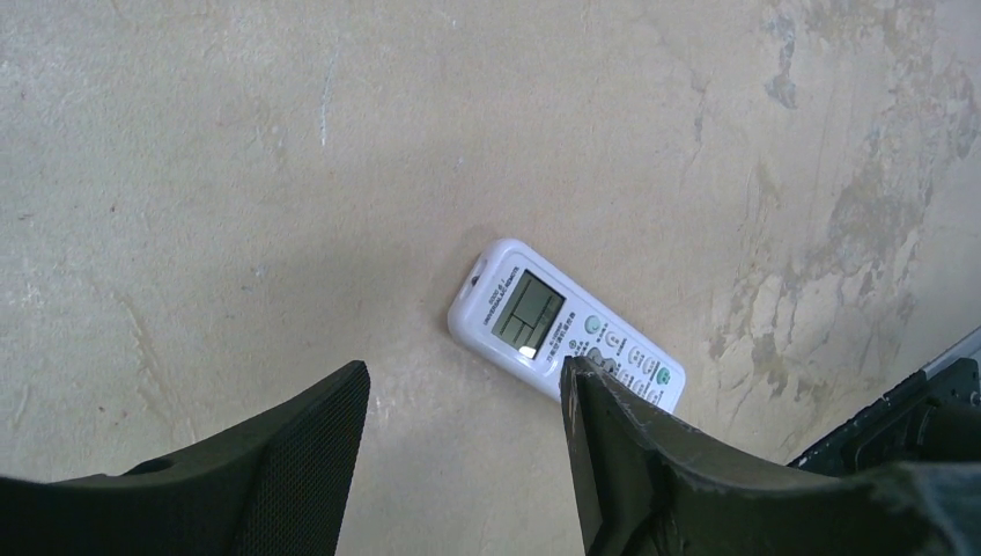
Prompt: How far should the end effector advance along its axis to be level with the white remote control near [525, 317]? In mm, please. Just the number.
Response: 48

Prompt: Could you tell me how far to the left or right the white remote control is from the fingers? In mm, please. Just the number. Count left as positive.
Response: -20

